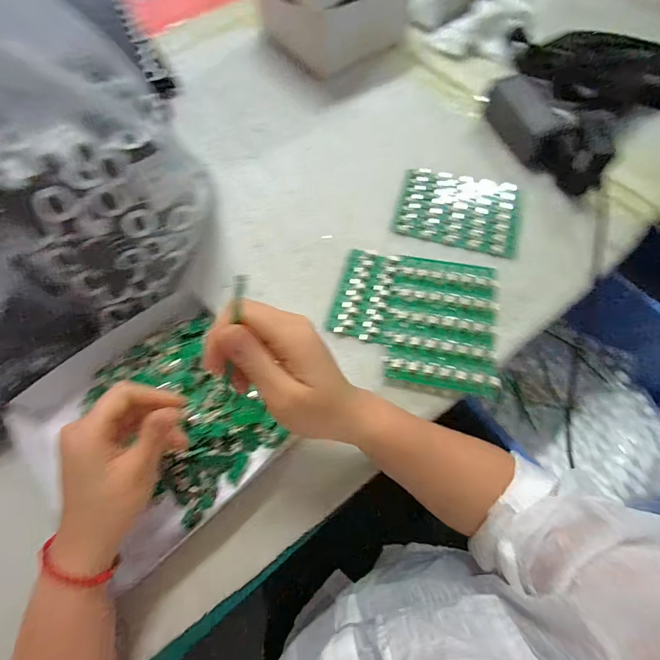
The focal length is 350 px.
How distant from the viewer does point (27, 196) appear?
295 mm

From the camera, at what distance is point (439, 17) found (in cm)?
63.3

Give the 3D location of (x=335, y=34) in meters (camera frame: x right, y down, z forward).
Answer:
(0.010, -0.509, 0.608)

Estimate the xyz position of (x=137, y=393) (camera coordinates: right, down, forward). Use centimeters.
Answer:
(-14.1, 4.6, 25.9)

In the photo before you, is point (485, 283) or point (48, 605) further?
point (485, 283)

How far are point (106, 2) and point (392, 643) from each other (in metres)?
1.040

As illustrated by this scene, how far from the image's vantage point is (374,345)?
1.317 feet

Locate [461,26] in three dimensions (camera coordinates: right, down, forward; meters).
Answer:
(0.225, -0.519, 0.604)

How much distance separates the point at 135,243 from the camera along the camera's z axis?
0.351 m

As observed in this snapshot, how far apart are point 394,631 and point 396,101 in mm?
666

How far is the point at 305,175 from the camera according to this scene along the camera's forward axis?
52.7 centimetres

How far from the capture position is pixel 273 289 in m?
0.425

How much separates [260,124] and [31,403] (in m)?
0.491

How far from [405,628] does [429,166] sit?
532 millimetres

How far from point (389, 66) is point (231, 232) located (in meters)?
0.417

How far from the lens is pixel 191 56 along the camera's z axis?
24.37 inches

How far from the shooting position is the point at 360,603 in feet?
1.196

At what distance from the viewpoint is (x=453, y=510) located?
1.078ft

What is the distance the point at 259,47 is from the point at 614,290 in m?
0.831

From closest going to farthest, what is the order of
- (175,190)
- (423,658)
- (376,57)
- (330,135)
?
(423,658)
(175,190)
(330,135)
(376,57)

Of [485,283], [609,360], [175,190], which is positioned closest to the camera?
[175,190]

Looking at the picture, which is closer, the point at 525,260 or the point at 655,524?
the point at 655,524

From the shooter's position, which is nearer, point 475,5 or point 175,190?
point 175,190
